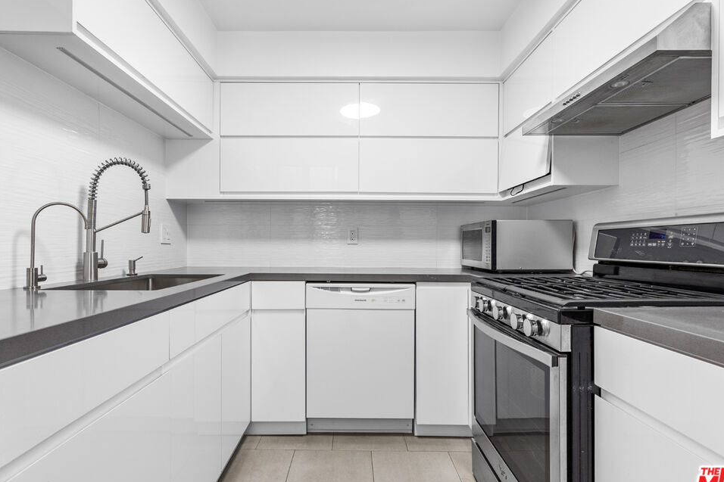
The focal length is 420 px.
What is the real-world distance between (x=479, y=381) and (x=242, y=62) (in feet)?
7.00

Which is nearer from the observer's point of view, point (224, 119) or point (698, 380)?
point (698, 380)

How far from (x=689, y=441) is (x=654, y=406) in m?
0.08

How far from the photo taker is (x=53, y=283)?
4.95 ft

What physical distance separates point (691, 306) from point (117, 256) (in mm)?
2139

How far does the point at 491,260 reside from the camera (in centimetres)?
230

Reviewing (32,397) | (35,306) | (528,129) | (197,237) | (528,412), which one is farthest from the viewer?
(197,237)

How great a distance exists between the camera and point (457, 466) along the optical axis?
203 centimetres

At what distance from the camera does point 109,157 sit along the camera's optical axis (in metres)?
1.88

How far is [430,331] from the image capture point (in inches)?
89.6

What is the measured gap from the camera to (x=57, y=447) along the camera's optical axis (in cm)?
76

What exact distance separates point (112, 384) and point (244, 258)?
1.93 m

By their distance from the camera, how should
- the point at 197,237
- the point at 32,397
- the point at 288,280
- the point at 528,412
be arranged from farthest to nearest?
the point at 197,237 → the point at 288,280 → the point at 528,412 → the point at 32,397

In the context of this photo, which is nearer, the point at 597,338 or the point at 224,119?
the point at 597,338

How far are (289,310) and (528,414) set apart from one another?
130cm

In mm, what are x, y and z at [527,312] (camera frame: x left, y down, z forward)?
(-509, 219, 1330)

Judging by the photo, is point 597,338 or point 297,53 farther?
point 297,53

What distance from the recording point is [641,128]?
1.78 meters

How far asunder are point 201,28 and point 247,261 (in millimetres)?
1411

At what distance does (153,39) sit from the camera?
1.68m

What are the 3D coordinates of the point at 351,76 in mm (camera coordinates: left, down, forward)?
(61, -963, 2464)

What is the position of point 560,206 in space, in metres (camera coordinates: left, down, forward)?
(-1.14, -0.20, 2.48)

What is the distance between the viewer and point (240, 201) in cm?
274
